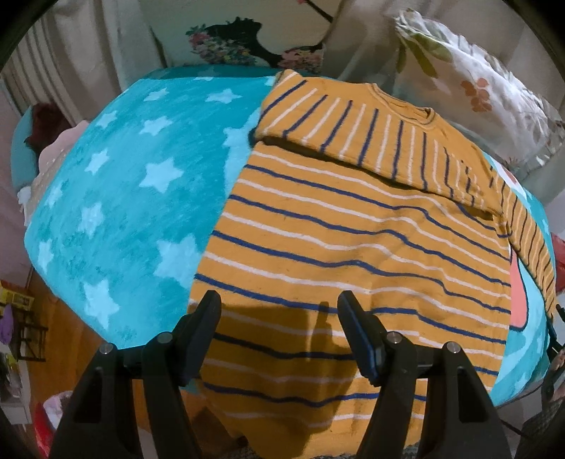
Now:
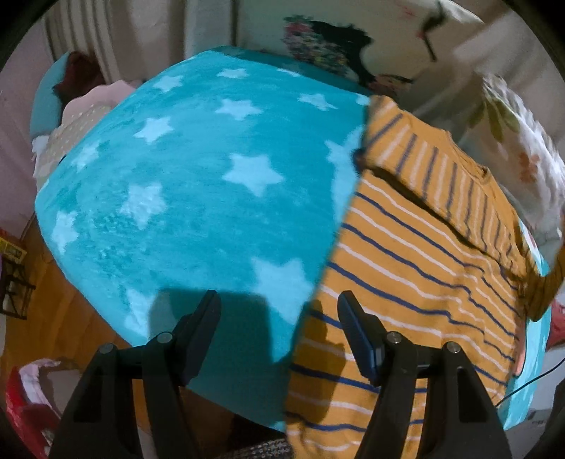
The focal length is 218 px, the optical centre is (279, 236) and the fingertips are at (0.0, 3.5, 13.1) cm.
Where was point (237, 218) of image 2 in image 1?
[148, 213]
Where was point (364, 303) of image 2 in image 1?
[249, 263]
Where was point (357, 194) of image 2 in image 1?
[246, 165]
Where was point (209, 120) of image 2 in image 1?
[134, 142]
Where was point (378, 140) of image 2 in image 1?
[268, 112]
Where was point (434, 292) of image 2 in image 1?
[345, 243]
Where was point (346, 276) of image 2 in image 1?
[229, 241]
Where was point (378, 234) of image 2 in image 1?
[266, 196]
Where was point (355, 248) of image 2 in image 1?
[238, 213]
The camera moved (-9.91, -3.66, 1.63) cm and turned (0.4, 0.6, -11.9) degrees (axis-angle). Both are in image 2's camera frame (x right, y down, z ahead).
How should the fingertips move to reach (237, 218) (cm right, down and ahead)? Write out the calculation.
Same point in image 1: (148, 213)
Lens distortion: too large to triangulate
Estimated depth ≈ 18.6 cm
Right of the camera = (x − centre x) × depth ÷ focal length = (237 − 279) × 18.6 ÷ 218 = -3.6 cm
Down from the camera = (y − centre y) × depth ÷ focal length = (218 − 236) × 18.6 ÷ 218 = -1.5 cm
From the fingertips = (right, down, depth) − fingertips = (-3.6, -1.5, 18.6) − (0.0, 3.5, 13.1) = (-3.6, -5.0, 5.5) cm
Between the fingers? no
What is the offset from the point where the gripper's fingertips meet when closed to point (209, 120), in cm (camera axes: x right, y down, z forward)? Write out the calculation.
Same point in image 1: (134, 142)
Lens distortion: too large to triangulate
Estimated depth ≈ 23.0 cm
Right of the camera ≈ -8.6 cm
Down from the camera ≈ -14.2 cm
From the fingertips = (right, down, depth) − fingertips = (-8.6, -14.2, 23.0) − (0.0, 3.5, 13.1) = (-8.6, -17.7, 9.9) cm
Between the fingers? no
